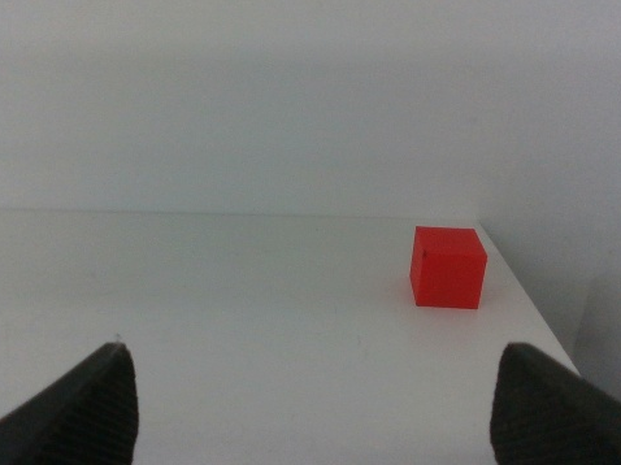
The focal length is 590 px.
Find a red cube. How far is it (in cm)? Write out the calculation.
Pixel: (447, 252)
Edges: (446, 307), (450, 229)
Size in pixels = √((450 − 446)² + (307 − 229)²) = 78 px
Actual size ≈ 6.7 cm
Depth = focal length × actual size / size in pixels = 590 × 6.7 / 78 = 50.7 cm
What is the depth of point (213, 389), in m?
0.391
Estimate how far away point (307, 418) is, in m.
0.370
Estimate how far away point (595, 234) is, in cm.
66.0
